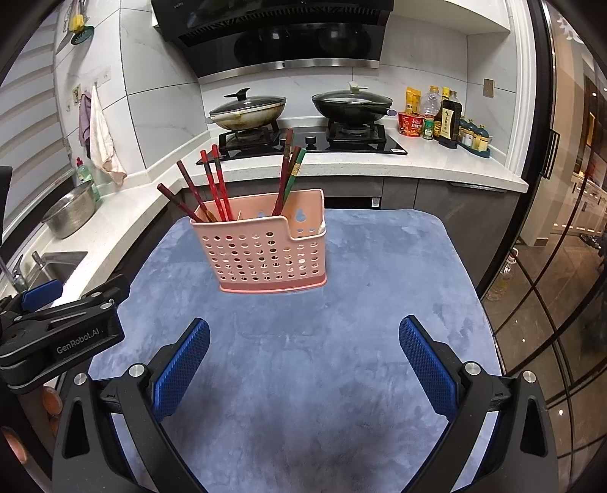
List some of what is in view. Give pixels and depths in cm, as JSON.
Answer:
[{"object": "holder", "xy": [266, 253], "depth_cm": 32.6}]

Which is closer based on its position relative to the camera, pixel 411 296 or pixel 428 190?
pixel 411 296

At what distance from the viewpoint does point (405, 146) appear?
0.784 metres

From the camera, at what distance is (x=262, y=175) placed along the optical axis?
26.79 inches

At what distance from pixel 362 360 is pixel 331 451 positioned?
0.130m

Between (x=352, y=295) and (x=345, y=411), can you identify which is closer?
(x=345, y=411)

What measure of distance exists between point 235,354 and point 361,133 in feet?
2.870

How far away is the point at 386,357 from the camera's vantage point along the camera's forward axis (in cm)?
28.4

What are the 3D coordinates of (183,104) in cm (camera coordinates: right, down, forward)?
(-56.6, -70.1, 82.4)

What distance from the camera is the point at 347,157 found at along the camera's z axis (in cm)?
67.9

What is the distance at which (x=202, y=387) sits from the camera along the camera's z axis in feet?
0.863

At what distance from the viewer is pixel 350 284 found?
1.253ft

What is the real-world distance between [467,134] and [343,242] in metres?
0.952

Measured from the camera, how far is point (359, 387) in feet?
0.846

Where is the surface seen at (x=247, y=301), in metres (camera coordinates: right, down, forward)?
(-0.093, 0.076, 0.372)

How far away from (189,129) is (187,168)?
34.3 cm

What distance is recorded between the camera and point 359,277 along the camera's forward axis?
1.283 feet

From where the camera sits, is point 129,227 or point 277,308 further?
point 129,227
